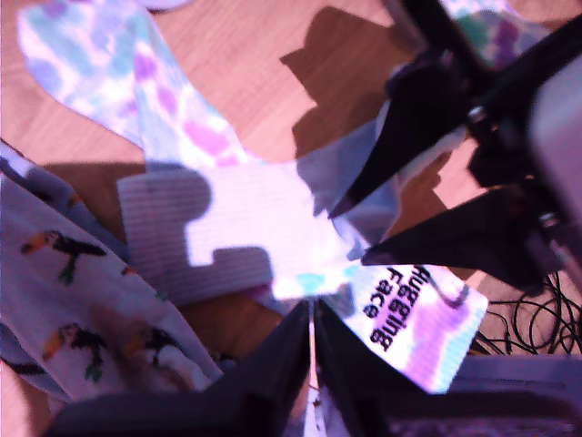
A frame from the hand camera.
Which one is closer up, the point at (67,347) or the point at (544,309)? point at (67,347)
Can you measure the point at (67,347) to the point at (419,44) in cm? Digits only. 18.3
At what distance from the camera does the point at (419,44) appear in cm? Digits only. 16.6
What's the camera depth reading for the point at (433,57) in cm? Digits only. 14.8
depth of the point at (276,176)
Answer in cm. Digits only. 24.0
